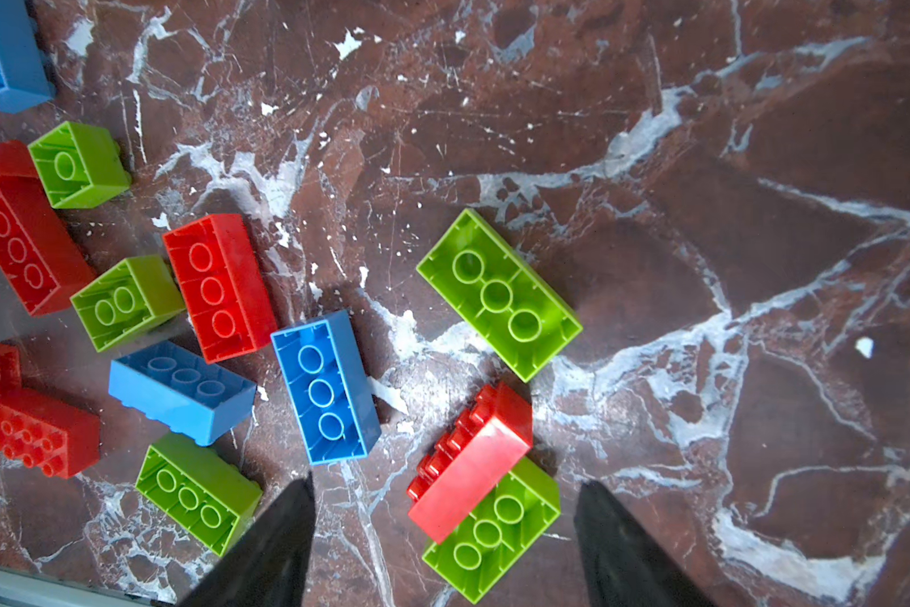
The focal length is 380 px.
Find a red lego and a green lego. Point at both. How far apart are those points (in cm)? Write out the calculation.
Red lego: pixel (475, 454), depth ≈ 15.8 cm
Green lego: pixel (472, 268), depth ≈ 16.2 cm
Gap across the image ≈ 7.2 cm
Depth gap = 16.2 - 15.8 = 0.4 cm
Total distance = √(gap across the image² + depth gap²) = √(7.2² + 0.4²) = 7.2 cm
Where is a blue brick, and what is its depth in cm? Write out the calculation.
Pixel: (316, 350)
Edge pixels: (292, 401), (367, 379)
Apparent span = √((367 - 292)² + (401 - 379)²) = 78 px
Physical span ≈ 3.8 cm
Depth = focal length × physical span / apparent span = 380 × 3.8 / 78 = 18.5 cm
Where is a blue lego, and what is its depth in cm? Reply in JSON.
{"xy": [3, 31], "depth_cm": 19.4}
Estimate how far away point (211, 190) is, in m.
0.204
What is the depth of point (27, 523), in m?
0.286
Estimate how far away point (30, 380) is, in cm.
26.0
